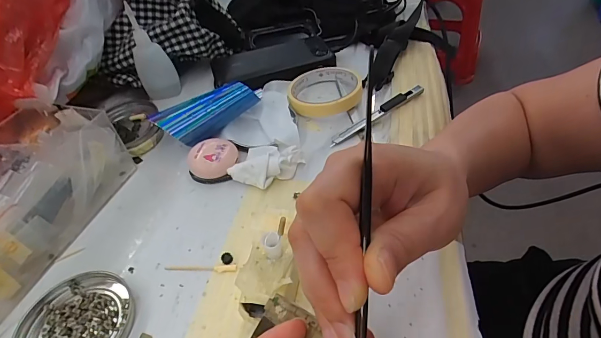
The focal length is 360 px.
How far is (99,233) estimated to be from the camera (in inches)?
12.87

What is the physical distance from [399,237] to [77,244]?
299 mm

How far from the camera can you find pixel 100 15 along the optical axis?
0.441m

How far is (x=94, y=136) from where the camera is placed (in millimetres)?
336

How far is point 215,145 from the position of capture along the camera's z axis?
362 millimetres

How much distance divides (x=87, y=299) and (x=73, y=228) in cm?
8.0

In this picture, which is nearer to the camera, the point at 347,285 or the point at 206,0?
the point at 347,285

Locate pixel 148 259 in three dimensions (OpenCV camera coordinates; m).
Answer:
(-0.126, 0.076, 0.303)

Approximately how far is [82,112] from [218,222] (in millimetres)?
165

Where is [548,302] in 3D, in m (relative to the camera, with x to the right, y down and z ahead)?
(0.235, 0.126, 0.315)

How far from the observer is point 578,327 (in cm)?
27.0

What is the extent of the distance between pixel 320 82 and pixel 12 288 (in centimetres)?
36.7

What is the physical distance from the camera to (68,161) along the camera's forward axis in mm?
313

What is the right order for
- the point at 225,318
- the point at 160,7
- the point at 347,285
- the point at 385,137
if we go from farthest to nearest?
1. the point at 160,7
2. the point at 385,137
3. the point at 225,318
4. the point at 347,285

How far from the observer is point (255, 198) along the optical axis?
0.336 metres

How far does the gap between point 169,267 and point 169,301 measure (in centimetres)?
3.0

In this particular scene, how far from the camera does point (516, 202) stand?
0.494m

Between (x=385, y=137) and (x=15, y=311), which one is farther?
(x=385, y=137)

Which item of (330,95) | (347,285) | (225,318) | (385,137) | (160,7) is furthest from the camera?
(160,7)

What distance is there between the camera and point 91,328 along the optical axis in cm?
26.3

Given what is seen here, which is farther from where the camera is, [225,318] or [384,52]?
[384,52]

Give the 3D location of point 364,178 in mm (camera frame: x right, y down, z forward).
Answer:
(27, 4, 145)

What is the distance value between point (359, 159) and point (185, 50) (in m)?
0.400
